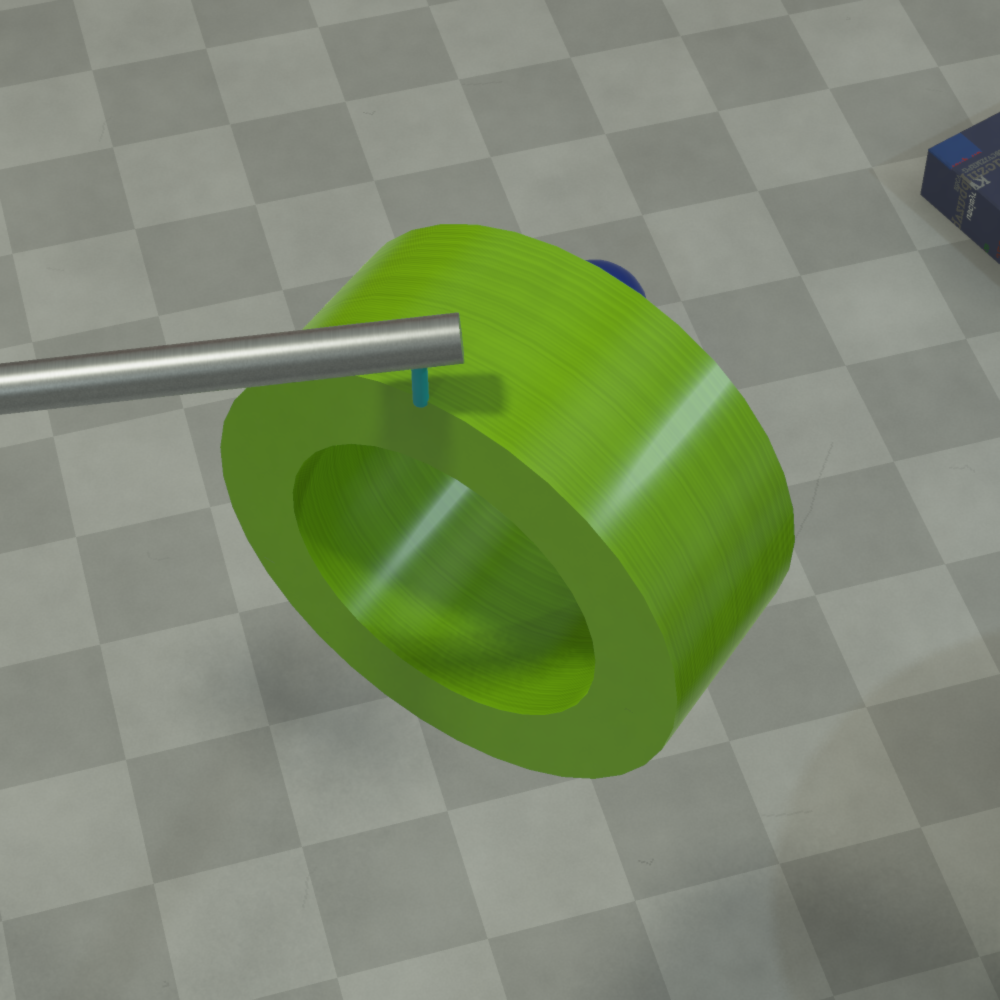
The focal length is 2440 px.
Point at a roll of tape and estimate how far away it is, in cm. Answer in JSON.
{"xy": [555, 456], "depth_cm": 46.2}
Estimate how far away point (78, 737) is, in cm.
85.8
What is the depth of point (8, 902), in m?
0.817
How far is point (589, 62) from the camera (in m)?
1.077
